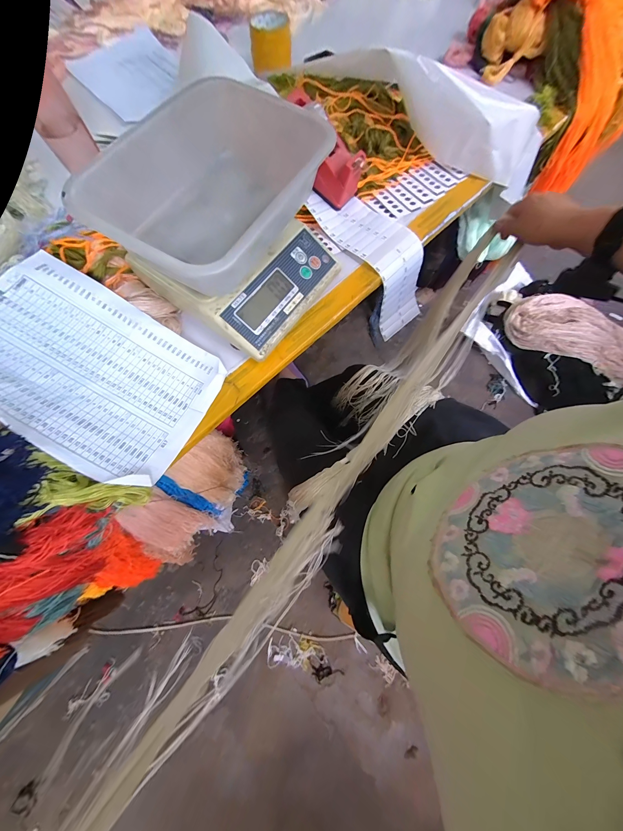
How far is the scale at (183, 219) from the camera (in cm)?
37.2
